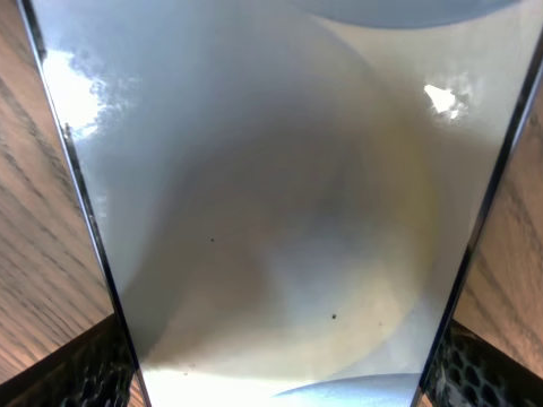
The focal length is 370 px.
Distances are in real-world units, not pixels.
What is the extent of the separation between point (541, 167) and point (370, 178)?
36 millimetres

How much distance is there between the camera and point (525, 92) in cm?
6.1

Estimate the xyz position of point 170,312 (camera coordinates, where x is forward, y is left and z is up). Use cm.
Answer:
(8.3, 2.3, -2.4)

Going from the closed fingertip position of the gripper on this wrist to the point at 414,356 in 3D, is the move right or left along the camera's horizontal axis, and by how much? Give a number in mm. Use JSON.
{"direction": "right", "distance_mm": 30}

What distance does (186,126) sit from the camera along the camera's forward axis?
0.209ft

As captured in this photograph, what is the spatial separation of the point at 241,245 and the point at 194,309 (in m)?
0.020

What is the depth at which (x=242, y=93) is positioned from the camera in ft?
0.197

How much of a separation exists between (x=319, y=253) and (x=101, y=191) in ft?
0.147

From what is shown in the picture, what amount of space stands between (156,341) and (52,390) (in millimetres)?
26

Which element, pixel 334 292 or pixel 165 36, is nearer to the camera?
pixel 165 36

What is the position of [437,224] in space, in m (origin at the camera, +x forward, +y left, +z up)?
(0.071, -0.033, -0.004)

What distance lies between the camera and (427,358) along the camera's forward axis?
0.086m

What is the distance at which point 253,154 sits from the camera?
65 mm

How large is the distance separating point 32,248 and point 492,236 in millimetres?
104

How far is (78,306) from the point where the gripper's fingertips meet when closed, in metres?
0.053

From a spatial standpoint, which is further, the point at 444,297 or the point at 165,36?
the point at 444,297

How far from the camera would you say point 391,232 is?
0.072m

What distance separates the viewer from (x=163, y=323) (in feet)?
0.278

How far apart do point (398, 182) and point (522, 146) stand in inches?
1.01

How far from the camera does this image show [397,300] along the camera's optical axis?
79 millimetres

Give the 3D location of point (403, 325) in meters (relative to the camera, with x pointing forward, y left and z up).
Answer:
(0.081, -0.030, -0.027)

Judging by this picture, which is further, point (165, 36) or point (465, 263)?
point (465, 263)

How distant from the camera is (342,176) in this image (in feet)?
0.218

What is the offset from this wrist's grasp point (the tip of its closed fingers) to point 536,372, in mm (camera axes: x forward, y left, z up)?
(7, -73, -15)
